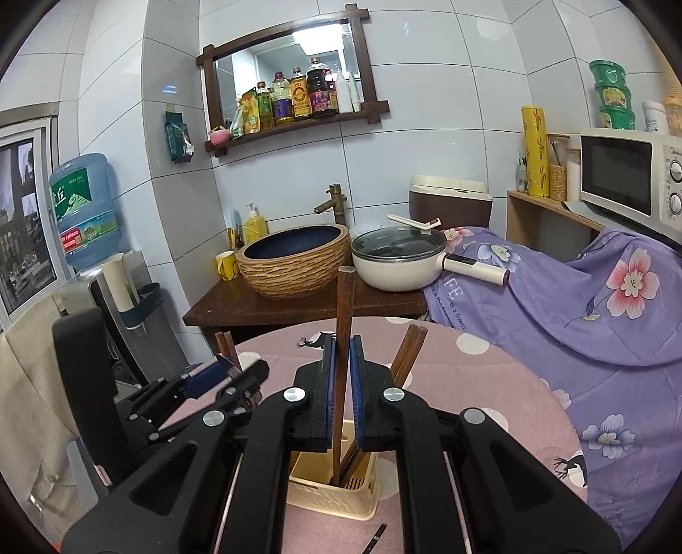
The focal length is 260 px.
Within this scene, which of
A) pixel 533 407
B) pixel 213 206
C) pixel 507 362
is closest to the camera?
pixel 533 407

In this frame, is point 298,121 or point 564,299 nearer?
point 564,299

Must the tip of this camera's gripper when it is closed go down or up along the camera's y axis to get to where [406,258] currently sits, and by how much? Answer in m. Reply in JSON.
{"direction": "up", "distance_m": 0.079}

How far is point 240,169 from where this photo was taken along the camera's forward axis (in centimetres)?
103.0

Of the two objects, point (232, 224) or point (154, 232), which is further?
point (232, 224)

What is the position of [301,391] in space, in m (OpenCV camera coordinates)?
(-0.013, 0.037, 0.078)

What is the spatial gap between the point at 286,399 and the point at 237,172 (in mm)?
1166

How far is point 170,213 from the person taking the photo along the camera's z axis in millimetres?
772

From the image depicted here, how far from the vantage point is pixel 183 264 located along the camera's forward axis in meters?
0.840

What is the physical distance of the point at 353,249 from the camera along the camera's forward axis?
744 millimetres

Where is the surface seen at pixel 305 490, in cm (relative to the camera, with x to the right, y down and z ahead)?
(-3.2, 19.9, 17.9)

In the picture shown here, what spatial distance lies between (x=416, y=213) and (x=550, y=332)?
581 mm

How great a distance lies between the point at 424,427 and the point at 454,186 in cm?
87.5

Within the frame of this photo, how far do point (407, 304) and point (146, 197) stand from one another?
910 millimetres

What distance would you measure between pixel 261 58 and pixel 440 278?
115.5 cm

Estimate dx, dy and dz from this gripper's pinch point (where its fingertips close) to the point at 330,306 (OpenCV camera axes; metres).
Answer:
(-0.027, 0.050, 0.591)

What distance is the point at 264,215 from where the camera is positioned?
110.8 centimetres

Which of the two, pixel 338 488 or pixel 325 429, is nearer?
pixel 325 429

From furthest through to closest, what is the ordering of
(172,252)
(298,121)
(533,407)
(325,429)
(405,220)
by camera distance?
(298,121)
(172,252)
(405,220)
(533,407)
(325,429)

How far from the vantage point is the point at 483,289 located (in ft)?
1.998

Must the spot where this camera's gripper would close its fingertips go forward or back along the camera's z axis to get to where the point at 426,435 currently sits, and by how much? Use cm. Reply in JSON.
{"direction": "back", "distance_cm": 7.2}

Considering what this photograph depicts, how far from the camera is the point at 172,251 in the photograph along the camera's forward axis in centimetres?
78.4

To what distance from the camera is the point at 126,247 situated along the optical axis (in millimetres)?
766

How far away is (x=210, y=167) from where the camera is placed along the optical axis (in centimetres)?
101.0

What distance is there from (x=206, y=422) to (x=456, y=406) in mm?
409

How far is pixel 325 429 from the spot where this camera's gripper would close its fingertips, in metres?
0.065

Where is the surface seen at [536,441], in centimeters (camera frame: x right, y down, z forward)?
(28.8, 24.5, 24.4)
